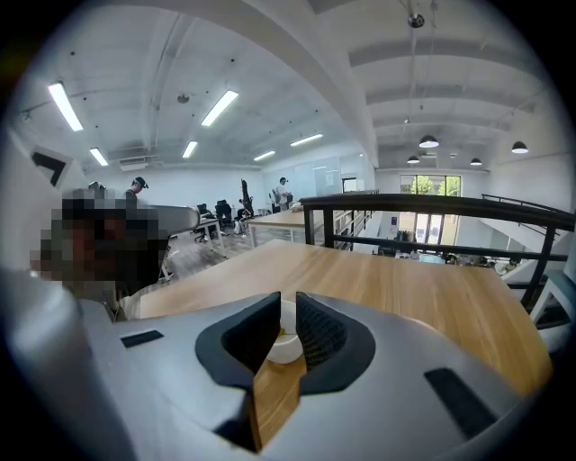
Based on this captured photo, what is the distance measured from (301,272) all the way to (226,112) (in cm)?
477.4

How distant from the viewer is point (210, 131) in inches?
154.35

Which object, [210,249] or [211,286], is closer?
[211,286]

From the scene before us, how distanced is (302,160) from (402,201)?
19.081 feet

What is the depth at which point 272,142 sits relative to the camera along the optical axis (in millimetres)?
5858

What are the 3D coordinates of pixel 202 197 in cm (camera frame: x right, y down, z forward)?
(-366.7, -129.9, 520.9)

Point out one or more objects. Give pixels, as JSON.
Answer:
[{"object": "cup", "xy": [283, 342]}]

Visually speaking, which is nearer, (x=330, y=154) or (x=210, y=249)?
(x=210, y=249)

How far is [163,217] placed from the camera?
104 mm

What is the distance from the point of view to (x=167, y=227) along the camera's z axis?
10.8 centimetres

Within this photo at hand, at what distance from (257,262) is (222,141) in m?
6.413

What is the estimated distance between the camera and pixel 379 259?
526 mm

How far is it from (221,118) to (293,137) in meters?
3.024

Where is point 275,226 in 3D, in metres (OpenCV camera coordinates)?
(-0.136, -0.015, 1.474)

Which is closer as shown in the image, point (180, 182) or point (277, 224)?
point (277, 224)

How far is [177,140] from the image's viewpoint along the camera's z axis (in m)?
3.647

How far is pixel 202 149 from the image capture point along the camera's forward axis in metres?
4.636

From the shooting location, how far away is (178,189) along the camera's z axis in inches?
176.24
